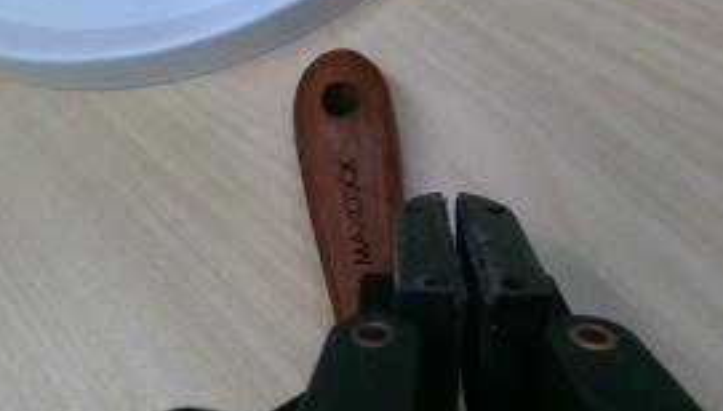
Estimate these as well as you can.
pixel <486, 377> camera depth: 7.3 cm
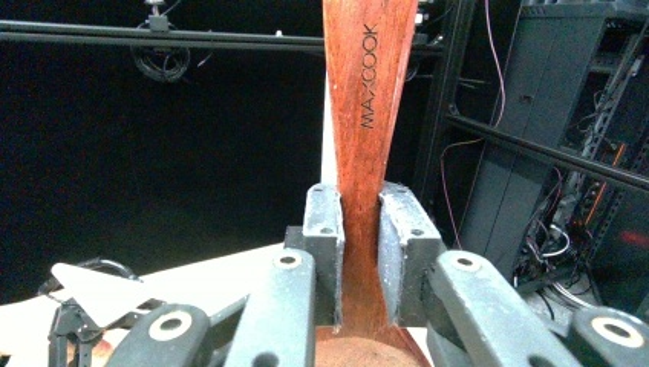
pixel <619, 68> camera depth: 124.8 cm
